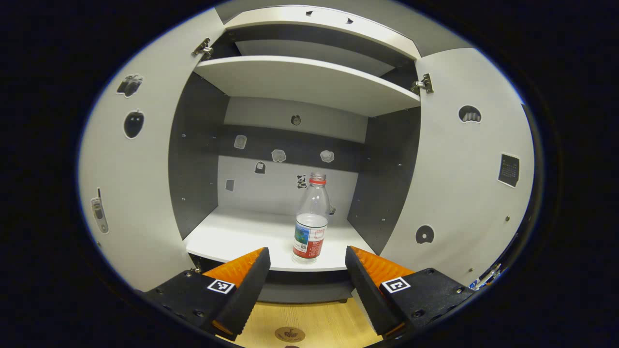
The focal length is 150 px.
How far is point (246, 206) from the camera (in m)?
0.510
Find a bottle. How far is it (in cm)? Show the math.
Pixel: (312, 214)
Edges: (296, 216), (328, 220)
Apparent size = √((328 − 296)² + (220 − 216)²) = 32 px
Actual size ≈ 5.7 cm
Distance from the camera = focal length × actual size ÷ apparent size = 150 × 5.7 ÷ 32 = 26.7 cm
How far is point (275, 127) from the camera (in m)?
0.469
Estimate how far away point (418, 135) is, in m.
0.255
